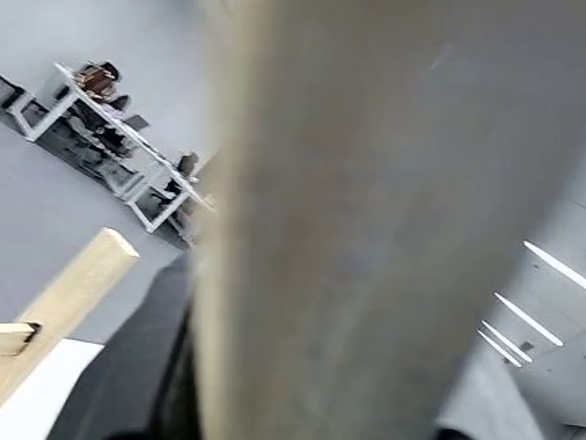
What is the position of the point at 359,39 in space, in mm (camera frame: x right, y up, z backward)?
(6, 17, -39)

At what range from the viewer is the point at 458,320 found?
0.047 m

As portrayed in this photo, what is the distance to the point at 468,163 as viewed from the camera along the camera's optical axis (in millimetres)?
42

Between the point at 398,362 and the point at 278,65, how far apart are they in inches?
1.47

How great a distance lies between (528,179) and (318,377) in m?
0.035

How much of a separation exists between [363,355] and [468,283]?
0.016 metres

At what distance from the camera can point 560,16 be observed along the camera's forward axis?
1.41 inches

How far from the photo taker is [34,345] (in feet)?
1.048

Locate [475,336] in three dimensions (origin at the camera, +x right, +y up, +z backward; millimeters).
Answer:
(22, -14, -48)

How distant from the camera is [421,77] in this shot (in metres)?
0.039

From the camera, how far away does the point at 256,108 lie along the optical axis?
0.043m

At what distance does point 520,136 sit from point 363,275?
0.022 metres

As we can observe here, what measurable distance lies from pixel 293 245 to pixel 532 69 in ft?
0.097

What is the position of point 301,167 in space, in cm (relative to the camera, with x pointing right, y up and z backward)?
(0.1, 0.6, -4.4)

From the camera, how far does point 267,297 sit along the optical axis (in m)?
0.050

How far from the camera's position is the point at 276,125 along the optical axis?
0.043 meters

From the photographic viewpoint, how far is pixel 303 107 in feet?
0.137

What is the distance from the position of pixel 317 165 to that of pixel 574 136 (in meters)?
0.026
